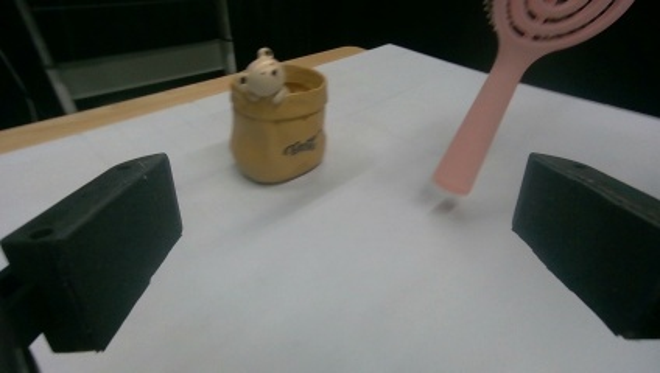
Quick one: is the small tan pouch at (279,135) under 4.6 centimeters wide? no
Camera-to-brush handle at (478,117) range? Its depth is about 22.9 centimeters.
